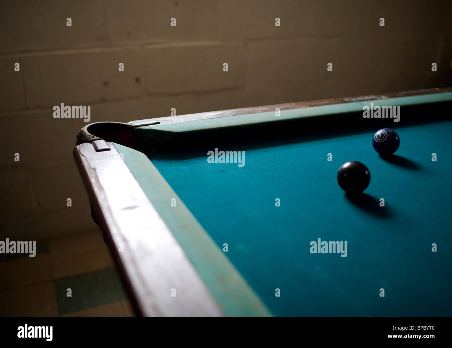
**Which has the lower depth value, the black ball located at (353, 176) or the green floor tile located at (89, 290)? Answer in a sentence.**
The black ball is the nearer one.

**camera-to-beige floor tile located at (79, 254) minus camera-to-surface at (378, 283)? Round it. Answer in a sentence.**
Depth difference is 1.3 m.

**Less than 1 m between the lens and the surface at (313, 30)?**
No

**The surface at (334, 72) is how far from the camera? Round it. Tell me briefly.**
2.7 m or so.

**The surface at (127, 253) — depth? Round it. Tell me briefly.**
Roughly 1.0 m.

**dist the green floor tile located at (89, 290) to the surface at (334, 72)? Round it. Tell me briefly.**
Best guess: 1.4 m.

